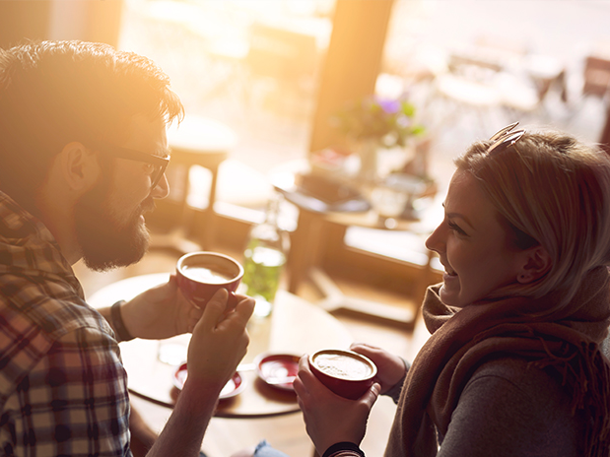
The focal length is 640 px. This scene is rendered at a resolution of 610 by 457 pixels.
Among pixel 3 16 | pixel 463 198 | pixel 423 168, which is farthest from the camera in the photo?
pixel 423 168

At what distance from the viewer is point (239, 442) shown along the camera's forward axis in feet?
7.21

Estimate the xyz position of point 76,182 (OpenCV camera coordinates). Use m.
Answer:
(-0.38, -0.08, 1.06)

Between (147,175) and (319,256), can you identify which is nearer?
(147,175)

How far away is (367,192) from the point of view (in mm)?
2890

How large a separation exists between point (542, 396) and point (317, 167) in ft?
6.74

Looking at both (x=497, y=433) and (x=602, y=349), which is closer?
(x=497, y=433)

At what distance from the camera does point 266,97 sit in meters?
3.50

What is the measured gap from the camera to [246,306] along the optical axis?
3.60ft

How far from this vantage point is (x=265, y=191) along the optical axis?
373 centimetres

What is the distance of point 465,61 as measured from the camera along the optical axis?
10.8ft

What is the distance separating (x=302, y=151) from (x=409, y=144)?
2.29 feet

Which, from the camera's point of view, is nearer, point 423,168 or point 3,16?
point 3,16

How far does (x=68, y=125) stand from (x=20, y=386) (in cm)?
41

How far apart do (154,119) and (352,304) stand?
2242mm

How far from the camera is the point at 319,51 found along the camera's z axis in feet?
11.0

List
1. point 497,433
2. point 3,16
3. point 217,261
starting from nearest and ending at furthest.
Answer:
point 497,433, point 217,261, point 3,16

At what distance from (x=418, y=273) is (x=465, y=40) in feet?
4.10

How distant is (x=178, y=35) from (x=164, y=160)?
2401 millimetres

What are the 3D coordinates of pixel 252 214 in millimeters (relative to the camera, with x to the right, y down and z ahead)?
(-300, -82, 3661)

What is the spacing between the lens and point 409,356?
2924 millimetres

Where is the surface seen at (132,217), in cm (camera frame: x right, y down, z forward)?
(-32, -2, 118)

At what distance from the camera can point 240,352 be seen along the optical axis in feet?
3.63
